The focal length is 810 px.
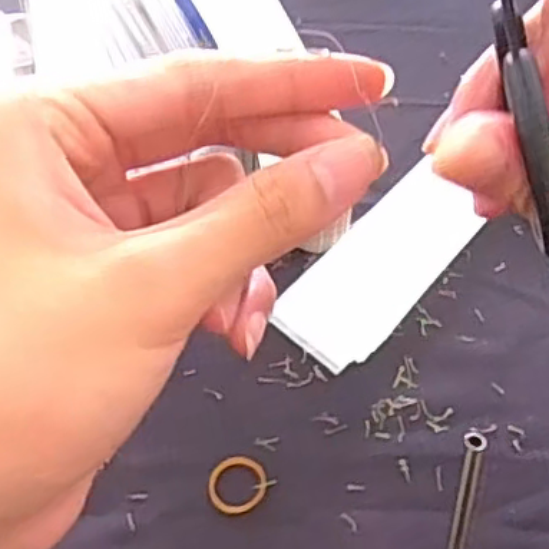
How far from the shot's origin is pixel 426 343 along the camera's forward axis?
34.5 centimetres

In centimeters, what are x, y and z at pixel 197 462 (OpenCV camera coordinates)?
(-2.8, 6.9, 30.9)

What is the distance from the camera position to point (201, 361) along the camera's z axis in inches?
13.29

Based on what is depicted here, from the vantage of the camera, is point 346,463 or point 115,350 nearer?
point 115,350

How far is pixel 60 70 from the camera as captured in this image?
0.45m

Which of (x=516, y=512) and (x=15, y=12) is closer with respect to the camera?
(x=516, y=512)

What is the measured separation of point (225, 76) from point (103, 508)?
16.9 centimetres

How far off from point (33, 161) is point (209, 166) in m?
0.06

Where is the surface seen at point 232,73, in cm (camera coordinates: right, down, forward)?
(-1.1, -5.1, 20.2)

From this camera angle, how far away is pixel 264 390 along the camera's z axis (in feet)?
1.08

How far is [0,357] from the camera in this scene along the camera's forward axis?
16.2 cm

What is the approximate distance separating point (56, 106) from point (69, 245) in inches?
1.46

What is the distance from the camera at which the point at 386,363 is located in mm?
337

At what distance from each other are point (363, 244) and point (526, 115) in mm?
195

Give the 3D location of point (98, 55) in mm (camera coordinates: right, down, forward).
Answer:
(-96, -119, 440)

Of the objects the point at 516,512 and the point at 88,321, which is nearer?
the point at 88,321

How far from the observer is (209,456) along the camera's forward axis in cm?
31.0

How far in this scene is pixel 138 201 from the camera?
0.23 m

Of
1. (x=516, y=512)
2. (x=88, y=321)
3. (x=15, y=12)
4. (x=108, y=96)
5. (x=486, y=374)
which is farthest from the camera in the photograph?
(x=15, y=12)

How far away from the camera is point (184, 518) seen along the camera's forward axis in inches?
11.66

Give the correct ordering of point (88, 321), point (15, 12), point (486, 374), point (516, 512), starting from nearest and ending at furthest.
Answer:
point (88, 321), point (516, 512), point (486, 374), point (15, 12)

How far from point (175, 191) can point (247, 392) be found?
121 mm

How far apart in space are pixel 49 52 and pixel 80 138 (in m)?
0.29
